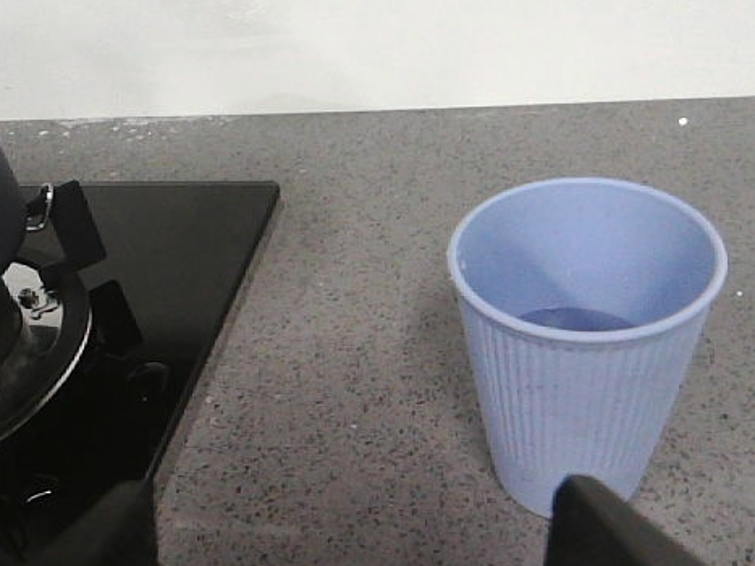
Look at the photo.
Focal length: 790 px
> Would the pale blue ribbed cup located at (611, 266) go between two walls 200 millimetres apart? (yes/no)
yes
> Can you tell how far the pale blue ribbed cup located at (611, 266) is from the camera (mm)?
281 millimetres
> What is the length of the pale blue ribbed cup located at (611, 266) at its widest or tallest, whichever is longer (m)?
0.113 metres
